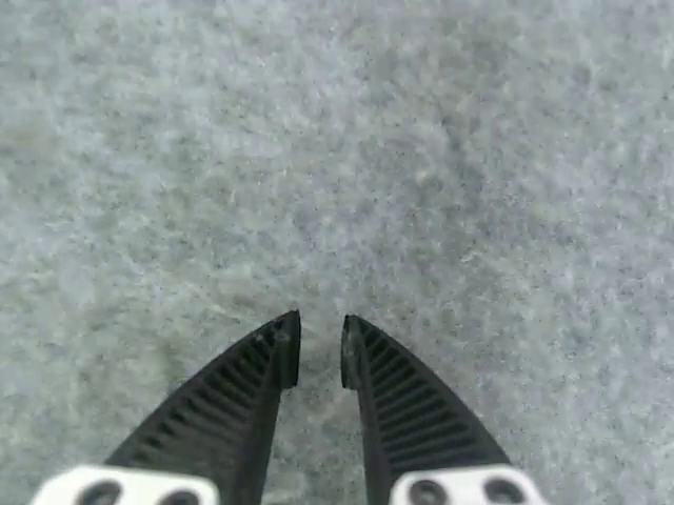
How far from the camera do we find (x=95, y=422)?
12.8 cm

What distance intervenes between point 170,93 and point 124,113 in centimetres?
1.4

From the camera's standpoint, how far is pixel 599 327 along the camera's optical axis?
0.509 feet

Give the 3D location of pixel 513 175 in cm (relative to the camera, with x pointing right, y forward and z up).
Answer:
(5.3, 15.2, 2.5)

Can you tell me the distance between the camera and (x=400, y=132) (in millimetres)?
147

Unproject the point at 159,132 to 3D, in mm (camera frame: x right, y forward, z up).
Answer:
(-53, 134, 34)

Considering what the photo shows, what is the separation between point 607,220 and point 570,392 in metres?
0.058

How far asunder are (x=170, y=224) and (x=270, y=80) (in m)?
0.051

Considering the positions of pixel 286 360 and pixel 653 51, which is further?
pixel 653 51

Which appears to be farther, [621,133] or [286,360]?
[621,133]

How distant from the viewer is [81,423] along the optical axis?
5.02 inches

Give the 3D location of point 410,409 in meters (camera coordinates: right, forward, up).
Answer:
(0.013, 0.097, -0.032)

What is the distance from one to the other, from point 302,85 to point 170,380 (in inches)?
3.66

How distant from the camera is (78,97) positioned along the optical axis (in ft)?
0.430

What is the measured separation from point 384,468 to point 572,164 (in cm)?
12.0

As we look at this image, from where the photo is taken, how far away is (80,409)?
128 millimetres

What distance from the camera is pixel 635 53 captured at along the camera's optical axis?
0.532ft

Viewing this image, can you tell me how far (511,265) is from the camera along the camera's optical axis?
0.151 m

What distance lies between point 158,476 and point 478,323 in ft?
0.336

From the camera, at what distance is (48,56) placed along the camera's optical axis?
0.130 metres
